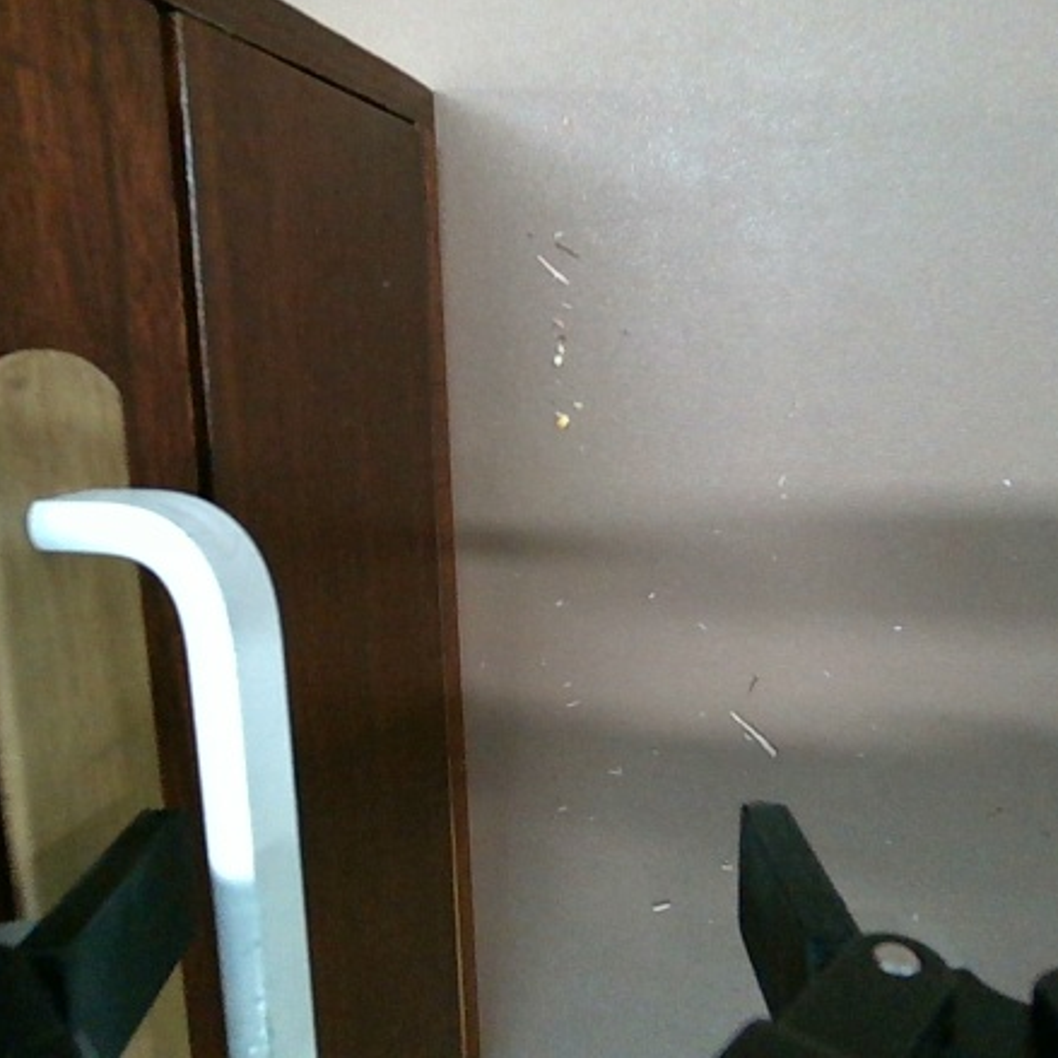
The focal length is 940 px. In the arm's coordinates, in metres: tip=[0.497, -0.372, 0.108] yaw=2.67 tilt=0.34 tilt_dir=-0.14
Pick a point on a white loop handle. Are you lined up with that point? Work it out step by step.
White loop handle: pixel (239, 745)
Going straight down, the gripper lands at: (616, 625)
Offset right in the picture ≈ -0.014 m
Offset up in the picture ≈ 0.036 m, after correcting for the viewing angle (in raw pixels, the point is below the landing spot)
Picture right, in the arm's axes = (cos(yaw), sin(yaw)) = (cos(2.67), sin(2.67)) = (-0.891, 0.454)
Picture up, in the arm's axes = (-sin(yaw), cos(yaw)) = (-0.454, -0.891)
Move = offset right × picture right + offset up × picture up = -0.014 × (-0.891, 0.454) + 0.036 × (-0.454, -0.891) = (-0.004, -0.038) m
Goal = tip + move = (0.497, -0.372) + (-0.004, -0.038) = (0.493, -0.410) m
Length of the move = √((-0.004)² + (-0.038)²) = 0.038 m
Lined up (within 0.02 m)? 0.038 ≥ 0.02, so no
